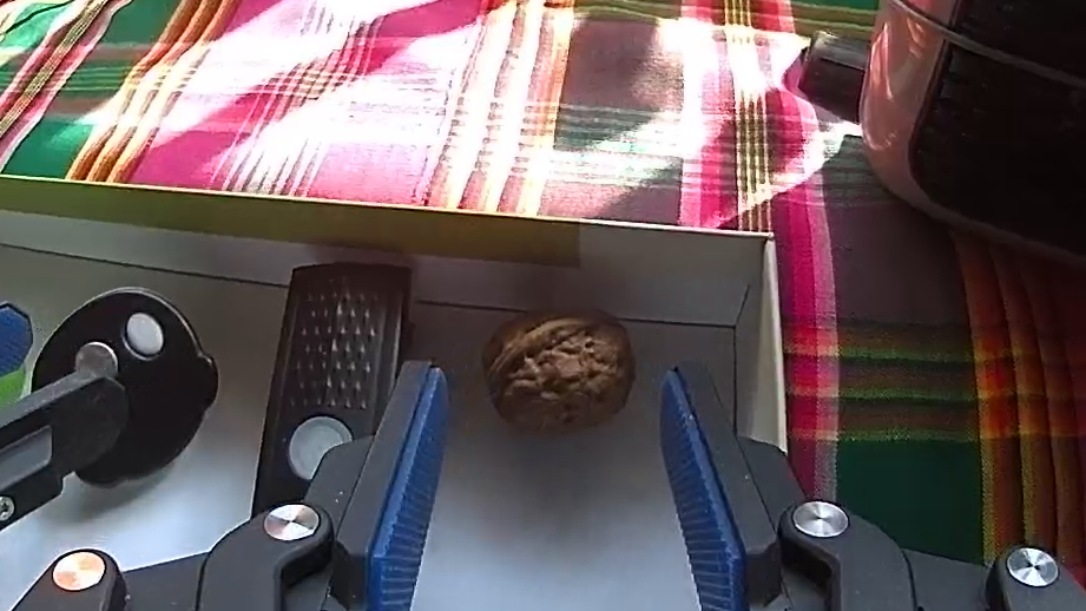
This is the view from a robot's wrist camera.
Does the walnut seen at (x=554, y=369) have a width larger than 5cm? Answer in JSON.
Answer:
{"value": false}
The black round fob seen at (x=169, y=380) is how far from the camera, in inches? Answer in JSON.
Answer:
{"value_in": 5.6}
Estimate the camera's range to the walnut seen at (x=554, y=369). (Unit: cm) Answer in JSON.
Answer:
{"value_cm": 13.3}
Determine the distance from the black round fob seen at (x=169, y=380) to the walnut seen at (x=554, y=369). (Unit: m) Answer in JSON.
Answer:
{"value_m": 0.086}
